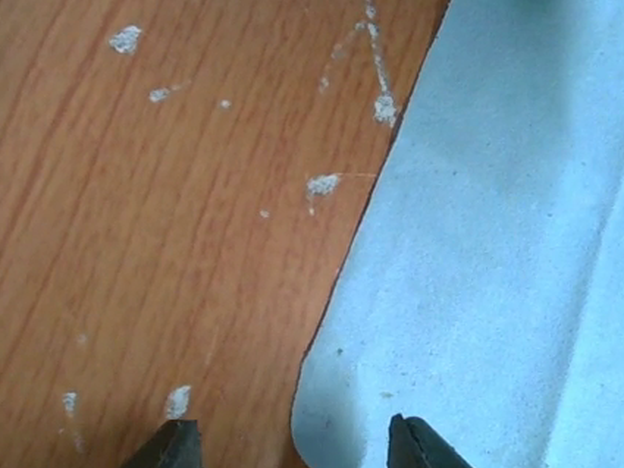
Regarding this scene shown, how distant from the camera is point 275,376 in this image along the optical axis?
0.344 ft

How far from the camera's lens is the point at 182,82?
0.357 feet

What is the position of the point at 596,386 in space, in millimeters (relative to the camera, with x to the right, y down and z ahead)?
(58, 31, 119)

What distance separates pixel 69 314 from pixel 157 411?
0.90 inches

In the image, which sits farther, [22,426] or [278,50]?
[278,50]

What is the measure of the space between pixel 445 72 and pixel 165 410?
0.087 meters

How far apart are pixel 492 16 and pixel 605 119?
0.034 m

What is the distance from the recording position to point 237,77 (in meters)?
0.112

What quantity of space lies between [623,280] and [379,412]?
2.40 inches

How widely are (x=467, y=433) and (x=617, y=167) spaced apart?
0.067 metres

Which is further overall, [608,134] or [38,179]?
[608,134]

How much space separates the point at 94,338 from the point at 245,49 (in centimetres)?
6.2

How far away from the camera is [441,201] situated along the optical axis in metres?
0.117

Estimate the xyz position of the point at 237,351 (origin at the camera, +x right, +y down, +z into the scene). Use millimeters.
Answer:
(-14, 21, 104)

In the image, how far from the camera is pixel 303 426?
4.10 inches

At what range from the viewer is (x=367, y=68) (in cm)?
11.9

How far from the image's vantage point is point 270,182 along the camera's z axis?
0.361ft

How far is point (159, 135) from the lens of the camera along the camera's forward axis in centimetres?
10.6

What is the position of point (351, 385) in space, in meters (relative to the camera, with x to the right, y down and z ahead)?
(0.007, 0.028, 0.107)

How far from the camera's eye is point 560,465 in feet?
0.376

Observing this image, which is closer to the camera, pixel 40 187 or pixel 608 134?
pixel 40 187
